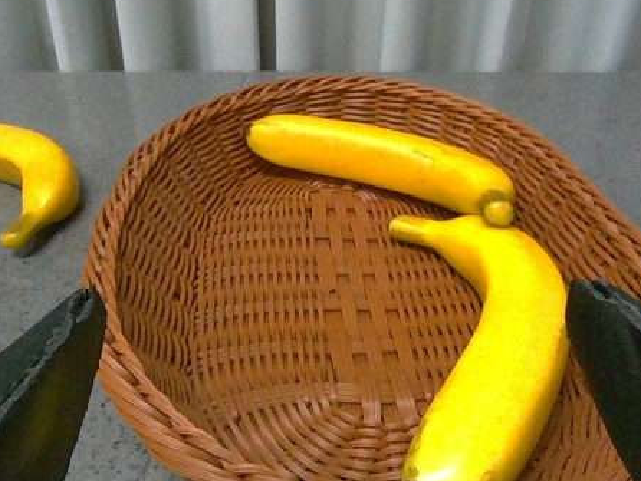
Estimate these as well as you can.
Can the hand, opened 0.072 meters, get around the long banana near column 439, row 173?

Yes

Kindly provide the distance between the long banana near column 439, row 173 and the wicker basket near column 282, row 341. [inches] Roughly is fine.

It's about 6 inches.

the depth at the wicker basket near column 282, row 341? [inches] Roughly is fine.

11 inches, roughly.

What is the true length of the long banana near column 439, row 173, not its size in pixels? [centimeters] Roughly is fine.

around 18 centimeters

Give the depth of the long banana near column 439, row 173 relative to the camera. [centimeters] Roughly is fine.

35 centimeters or so.

